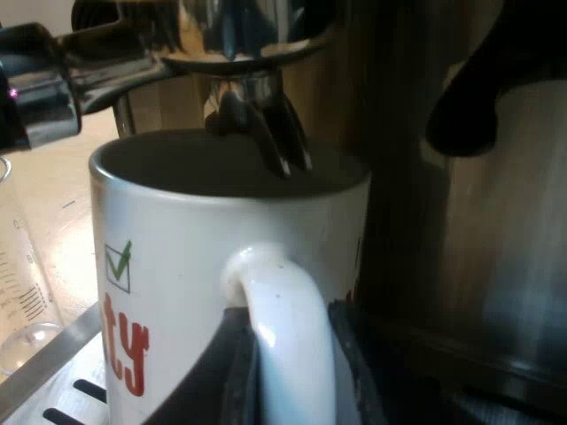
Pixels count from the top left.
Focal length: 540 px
(1) The spot at pixel x=97, y=172 is how far from the camera?
Solution: approximately 14.0 cm
(2) what depth is the spot at pixel x=552, y=205 at
Solution: approximately 17.0 cm
(3) Any idea how far the spot at pixel x=286, y=125 is from the spot at pixel x=331, y=375?
Solution: approximately 7.4 cm
(4) Please compute the straight-line distance between the spot at pixel x=117, y=305 and the spot at pixel x=552, y=205.
Solution: approximately 13.3 cm
(5) Would the spot at pixel x=524, y=203 be farther from the viewpoint than the spot at pixel x=331, y=375? (yes/no)
Solution: yes
(6) need distance the spot at pixel x=505, y=356 to the spot at pixel x=524, y=203
Solution: approximately 6.8 cm
(7) Of the spot at pixel x=117, y=305 and the spot at pixel x=505, y=356, is the latter farther from the camera? (yes/no)
Solution: yes
